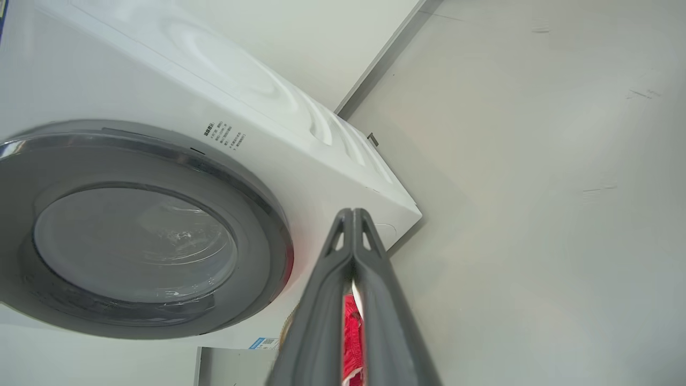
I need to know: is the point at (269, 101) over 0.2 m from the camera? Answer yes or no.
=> yes
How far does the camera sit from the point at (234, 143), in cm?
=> 36.6 cm
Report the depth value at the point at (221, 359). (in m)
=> 1.073 m
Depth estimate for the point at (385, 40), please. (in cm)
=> 89.3 cm
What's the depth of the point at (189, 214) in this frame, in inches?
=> 17.9 in
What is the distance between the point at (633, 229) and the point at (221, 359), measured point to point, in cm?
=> 129.3 cm
